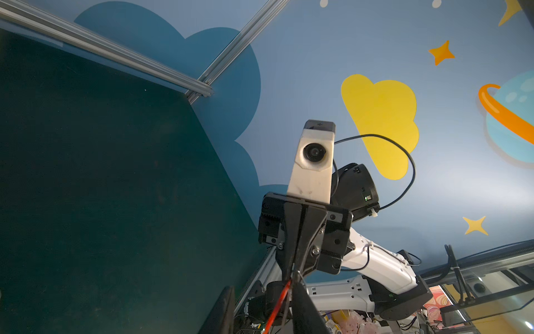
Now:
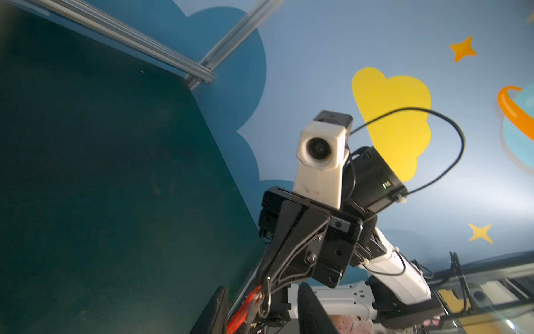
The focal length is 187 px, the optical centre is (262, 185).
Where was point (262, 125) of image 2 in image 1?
[259, 133]
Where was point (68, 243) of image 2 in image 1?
[82, 247]
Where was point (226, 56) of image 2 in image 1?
[222, 71]
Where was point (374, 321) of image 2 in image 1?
[374, 314]
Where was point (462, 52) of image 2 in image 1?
[441, 55]
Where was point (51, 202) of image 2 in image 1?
[67, 210]
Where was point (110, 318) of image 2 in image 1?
[121, 316]
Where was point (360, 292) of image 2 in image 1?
[358, 286]
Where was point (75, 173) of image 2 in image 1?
[87, 184]
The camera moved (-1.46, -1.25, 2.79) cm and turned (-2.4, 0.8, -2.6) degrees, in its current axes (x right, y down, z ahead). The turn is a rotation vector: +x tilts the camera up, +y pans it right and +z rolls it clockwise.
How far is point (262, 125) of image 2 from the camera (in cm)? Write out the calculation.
In image 1: (259, 133)
Lens distortion: small
With the camera's turn undone = (259, 133) rotated by (2.4, -0.8, 2.6) degrees = (259, 124)
Shift in x = 259 − 262 = -3 px, too small to triangulate
Depth ≈ 71.2 cm
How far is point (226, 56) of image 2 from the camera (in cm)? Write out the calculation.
In image 1: (222, 71)
Lens distortion: small, but non-square pixels can throw off triangulation
Depth ≈ 69.1 cm
